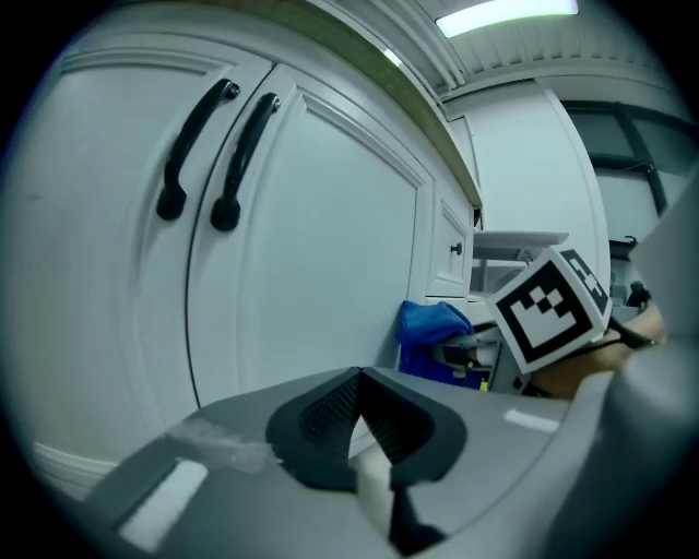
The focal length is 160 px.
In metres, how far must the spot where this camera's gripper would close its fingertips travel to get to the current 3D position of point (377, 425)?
0.042

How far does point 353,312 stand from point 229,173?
153mm

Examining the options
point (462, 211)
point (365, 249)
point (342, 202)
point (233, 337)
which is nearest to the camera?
point (233, 337)

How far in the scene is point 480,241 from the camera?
67.3 cm

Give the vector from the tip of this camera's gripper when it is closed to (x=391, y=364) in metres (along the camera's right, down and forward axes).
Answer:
(0.046, 0.063, 0.118)

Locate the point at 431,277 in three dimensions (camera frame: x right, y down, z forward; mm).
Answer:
(135, -13, 275)

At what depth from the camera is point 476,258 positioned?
892mm

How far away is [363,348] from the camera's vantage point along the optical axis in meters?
0.187

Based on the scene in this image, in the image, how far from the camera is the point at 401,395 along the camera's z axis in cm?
6.7

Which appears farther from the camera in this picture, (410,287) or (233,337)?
(410,287)

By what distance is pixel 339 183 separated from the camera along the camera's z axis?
14.3 cm

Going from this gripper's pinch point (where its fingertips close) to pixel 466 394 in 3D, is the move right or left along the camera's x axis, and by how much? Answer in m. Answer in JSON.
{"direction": "right", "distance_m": 0.045}

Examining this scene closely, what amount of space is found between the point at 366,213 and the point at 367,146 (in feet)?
0.280

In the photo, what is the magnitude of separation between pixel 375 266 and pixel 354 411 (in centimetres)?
14.2

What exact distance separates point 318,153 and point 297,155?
2.2 centimetres

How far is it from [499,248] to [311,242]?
0.925m

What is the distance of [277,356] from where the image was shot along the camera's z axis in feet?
0.395

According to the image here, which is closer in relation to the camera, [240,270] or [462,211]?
[240,270]

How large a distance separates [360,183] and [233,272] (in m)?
0.148

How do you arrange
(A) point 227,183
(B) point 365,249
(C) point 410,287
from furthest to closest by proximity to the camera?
1. (C) point 410,287
2. (B) point 365,249
3. (A) point 227,183

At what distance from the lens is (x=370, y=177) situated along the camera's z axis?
16.9 cm

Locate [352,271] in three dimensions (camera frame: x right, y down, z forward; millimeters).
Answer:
(-3, -14, 165)

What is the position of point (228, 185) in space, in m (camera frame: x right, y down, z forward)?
(-0.070, -0.056, 0.070)

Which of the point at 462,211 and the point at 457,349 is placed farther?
the point at 462,211

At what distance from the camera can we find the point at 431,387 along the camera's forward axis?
0.073 meters

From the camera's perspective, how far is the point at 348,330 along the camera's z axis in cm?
17.0

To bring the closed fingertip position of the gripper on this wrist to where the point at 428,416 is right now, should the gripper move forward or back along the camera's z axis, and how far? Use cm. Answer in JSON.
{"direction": "back", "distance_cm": 5.9}
